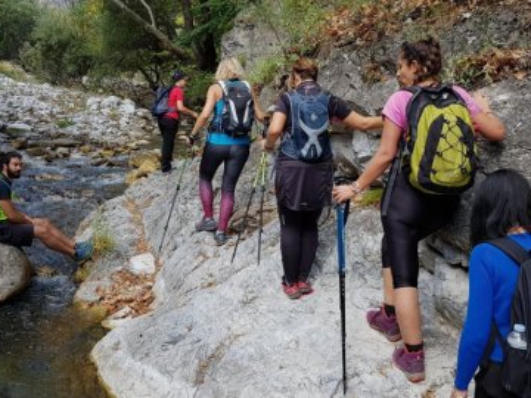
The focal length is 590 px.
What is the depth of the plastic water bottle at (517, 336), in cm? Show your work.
Endpoints: (518, 323), (518, 349)
Real size ≈ 11.1 cm
Size in pixels = 349 - 323 = 26 px
Distance from the camera = focal length × real size / size in pixels = 590 × 11.1 / 26 = 251.9 cm
